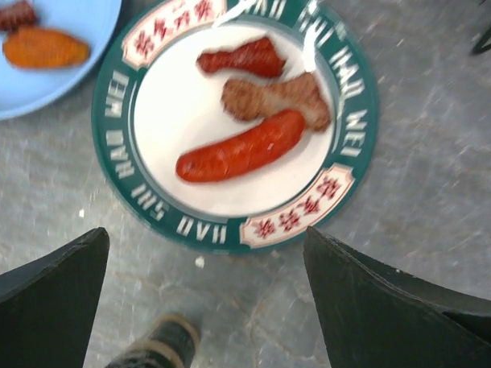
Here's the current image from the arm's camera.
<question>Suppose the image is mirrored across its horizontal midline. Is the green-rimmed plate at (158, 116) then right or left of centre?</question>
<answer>Left</answer>
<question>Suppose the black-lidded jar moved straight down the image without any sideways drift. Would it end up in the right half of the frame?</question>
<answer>No</answer>
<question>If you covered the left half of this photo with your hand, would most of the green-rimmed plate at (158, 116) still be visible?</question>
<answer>No</answer>
